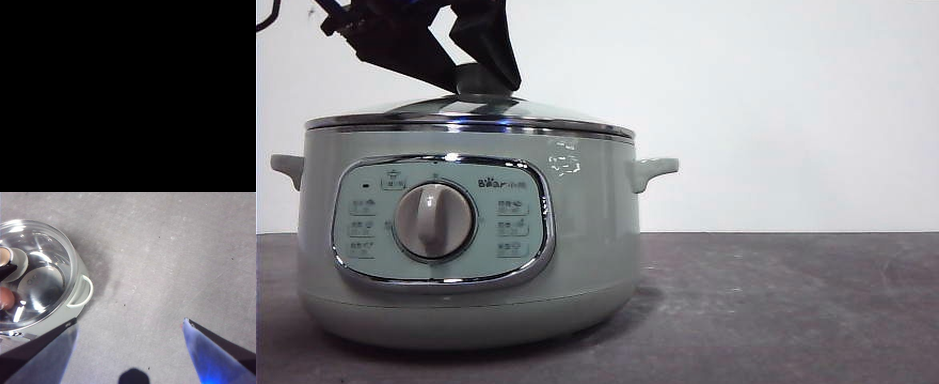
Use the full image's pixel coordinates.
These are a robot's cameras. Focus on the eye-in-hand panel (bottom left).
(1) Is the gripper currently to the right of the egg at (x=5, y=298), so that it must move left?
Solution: Yep
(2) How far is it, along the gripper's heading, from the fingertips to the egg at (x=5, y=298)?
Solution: Something like 246 mm.
